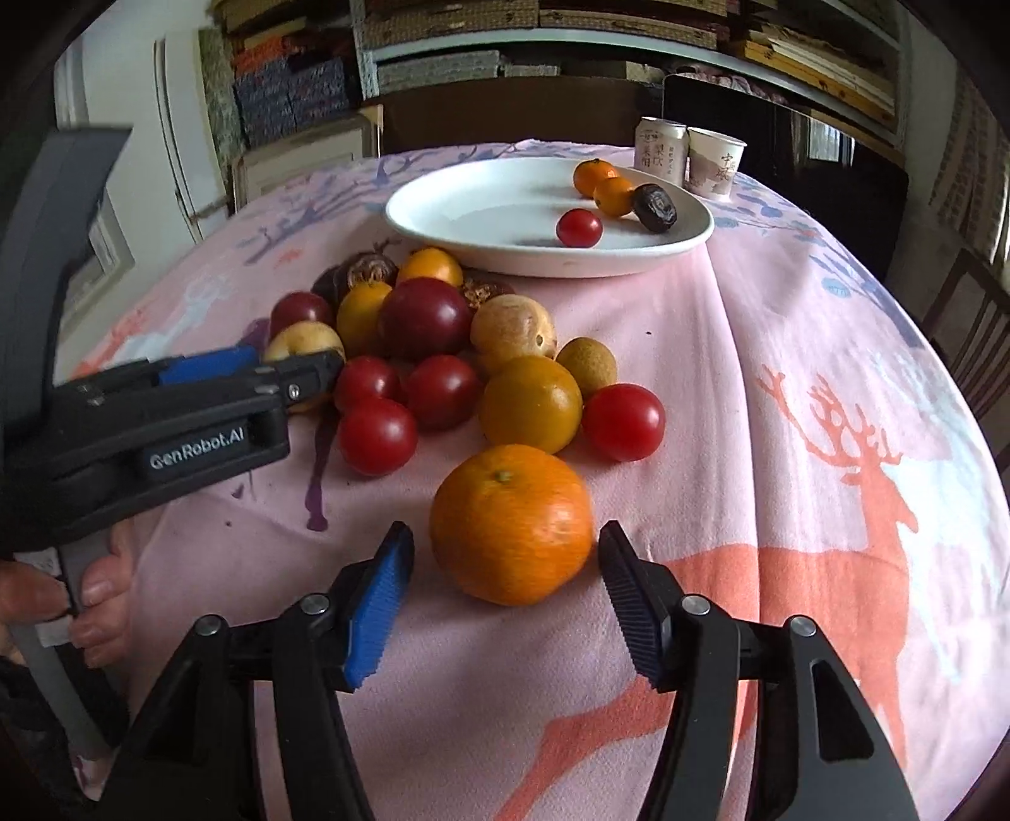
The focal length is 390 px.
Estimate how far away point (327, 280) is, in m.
0.208
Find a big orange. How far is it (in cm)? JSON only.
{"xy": [510, 525], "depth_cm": 9.2}
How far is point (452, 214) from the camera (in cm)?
29.6
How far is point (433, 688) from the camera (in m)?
0.095
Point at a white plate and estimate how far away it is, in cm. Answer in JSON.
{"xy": [492, 212], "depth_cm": 29.8}
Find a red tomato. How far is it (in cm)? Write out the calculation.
Pixel: (622, 417)
Edge pixels: (581, 423), (665, 423)
Size in the image = 665 − 581 = 84 px
Actual size ≈ 3.1 cm
Depth = focal length × actual size / size in the image = 390 × 3.1 / 84 = 14.4 cm
